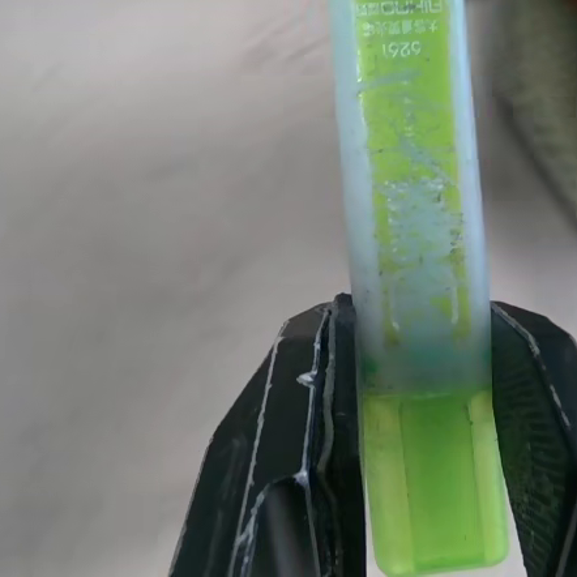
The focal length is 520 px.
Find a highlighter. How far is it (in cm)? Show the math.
Pixel: (410, 210)
Edge pixels: (350, 268), (485, 257)
Apparent span = √((485 − 350)² + (268 − 257)²) = 135 px
Physical span ≈ 2.2 cm
Depth = focal length × physical span ÷ apparent span = 520 × 2.2 ÷ 135 = 8.5 cm
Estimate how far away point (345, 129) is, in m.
0.086
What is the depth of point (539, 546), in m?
0.067
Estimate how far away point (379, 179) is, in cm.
8.4
